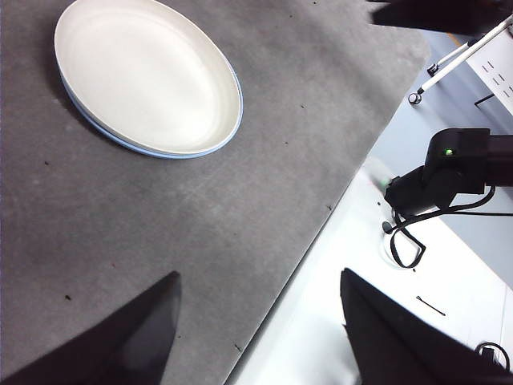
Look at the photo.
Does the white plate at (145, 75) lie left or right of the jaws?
Left, I think.
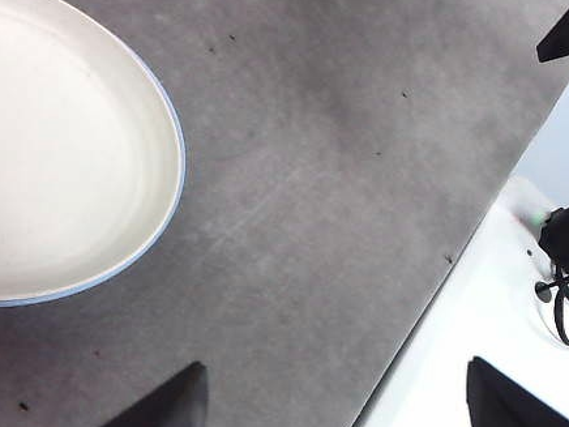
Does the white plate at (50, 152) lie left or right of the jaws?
Left, I think.
